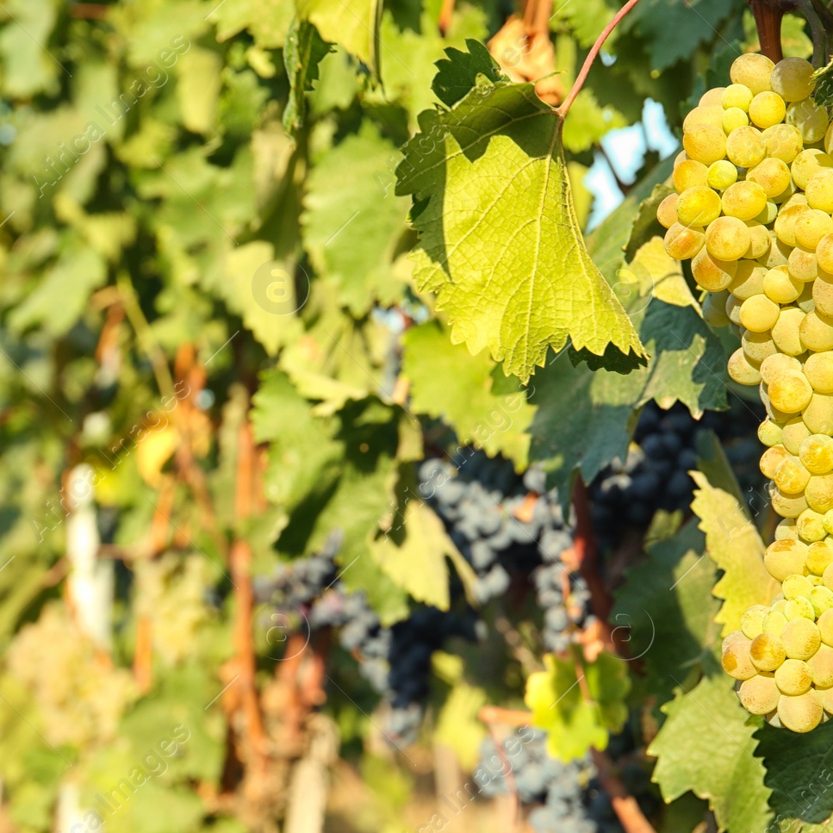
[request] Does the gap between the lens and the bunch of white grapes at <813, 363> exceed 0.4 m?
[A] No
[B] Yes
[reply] B
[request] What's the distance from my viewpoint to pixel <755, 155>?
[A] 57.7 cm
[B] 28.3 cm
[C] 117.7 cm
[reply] A
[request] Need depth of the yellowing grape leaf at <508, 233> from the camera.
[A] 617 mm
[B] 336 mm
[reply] A
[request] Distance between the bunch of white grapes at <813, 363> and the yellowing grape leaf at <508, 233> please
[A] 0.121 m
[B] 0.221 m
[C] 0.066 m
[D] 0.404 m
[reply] A
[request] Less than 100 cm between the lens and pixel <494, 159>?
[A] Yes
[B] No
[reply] A
